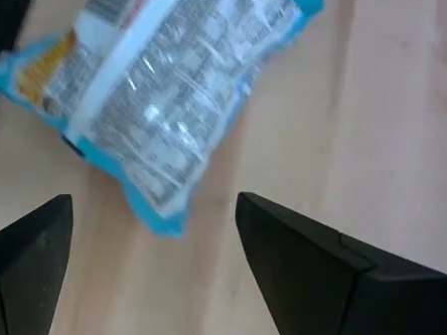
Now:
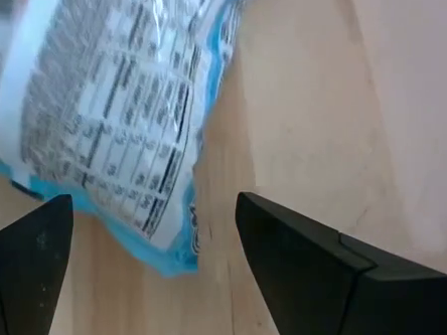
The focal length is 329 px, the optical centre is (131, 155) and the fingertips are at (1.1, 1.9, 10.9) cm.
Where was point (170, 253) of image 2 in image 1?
[168, 222]
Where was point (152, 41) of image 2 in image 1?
[209, 81]
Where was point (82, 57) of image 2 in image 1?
[159, 75]
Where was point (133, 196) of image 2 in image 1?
[160, 178]
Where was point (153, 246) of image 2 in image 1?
[157, 215]
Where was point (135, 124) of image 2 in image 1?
[180, 133]
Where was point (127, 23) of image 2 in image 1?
[197, 61]
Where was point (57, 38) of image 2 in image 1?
[147, 56]
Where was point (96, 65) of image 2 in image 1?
[166, 84]
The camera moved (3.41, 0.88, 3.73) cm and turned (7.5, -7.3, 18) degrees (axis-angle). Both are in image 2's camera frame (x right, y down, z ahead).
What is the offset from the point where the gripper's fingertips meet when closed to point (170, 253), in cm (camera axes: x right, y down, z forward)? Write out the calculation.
In image 1: (168, 222)
Lens distortion: small
Without the rotation = (168, 222) rotated by (-7.5, 7.3, -18) degrees = (240, 247)
Disparity in x = 240 - 170 = 70 px
Pixels from centre = 240 - 131 = 109 px
Depth = (focal length · move right - pixels from centre · move ahead) / disparity = (329 · 3.41 - 109 · 3.73) / 70 = (1121.89 - 406.57) / 70 = 715.32 / 70 = 10.2 cm
Right of the camera = (x - centre x) · depth / focal length = (170 - 131) · 10.2 / 329 = 1.2 cm
Down from the camera = (y - centre y) · depth / focal length = (253 - 155) · 10.2 / 329 = 3.0 cm
From the fingertips = (right, down, depth) - fingertips = (1.2, 3.0, 10.2) - (1.1, 1.9, 10.9) = (0.1, 1.1, -0.7) cm
Between the fingers? yes
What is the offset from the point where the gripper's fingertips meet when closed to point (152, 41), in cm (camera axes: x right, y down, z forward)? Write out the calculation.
In image 1: (209, 81)
Lens distortion: small
Without the rotation = (209, 81) rotated by (-7.5, 7.3, -18) degrees = (231, 96)
Disparity in x = 231 - 152 = 79 px
Pixels from centre = 231 - 131 = 100 px
Depth = (focal length · move right - pixels from centre · move ahead) / disparity = (329 · 3.41 - 100 · 3.73) / 79 = (1121.89 - 373) / 79 = 748.89 / 79 = 9.5 cm
Right of the camera = (x - centre x) · depth / focal length = (152 - 131) · 9.5 / 329 = 0.6 cm
Down from the camera = (y - centre y) · depth / focal length = (41 - 155) · 9.5 / 329 = -3.3 cm
From the fingertips = (right, down, depth) - fingertips = (0.6, -3.3, 9.5) - (1.1, 1.9, 10.9) = (-0.5, -5.2, -1.4) cm
Between the fingers? no
